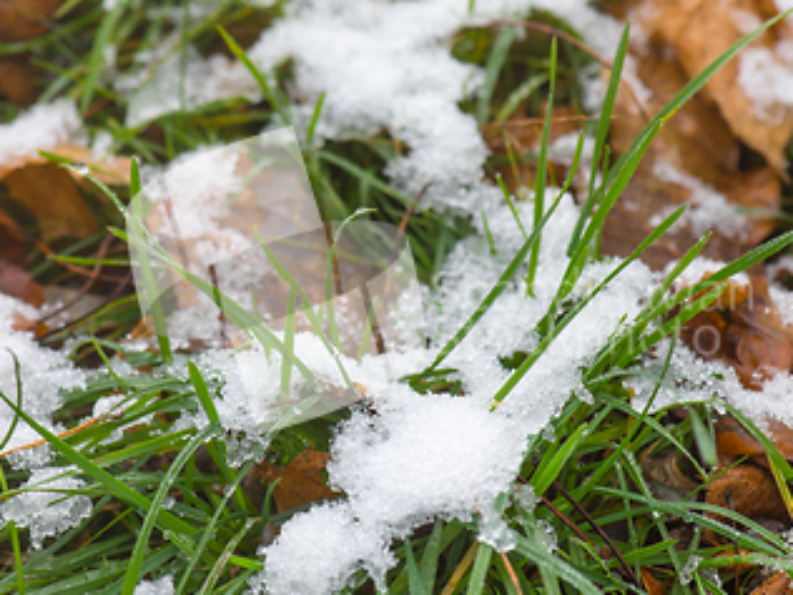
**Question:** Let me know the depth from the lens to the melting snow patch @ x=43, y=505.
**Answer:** 8.1 in

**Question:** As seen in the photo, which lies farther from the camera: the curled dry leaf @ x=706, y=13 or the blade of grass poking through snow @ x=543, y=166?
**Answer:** The curled dry leaf

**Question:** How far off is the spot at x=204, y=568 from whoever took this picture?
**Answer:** 8.0 in

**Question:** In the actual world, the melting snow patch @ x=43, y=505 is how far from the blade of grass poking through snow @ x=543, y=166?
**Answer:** 5.1 in

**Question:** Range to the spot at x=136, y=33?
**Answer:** 11.4 in

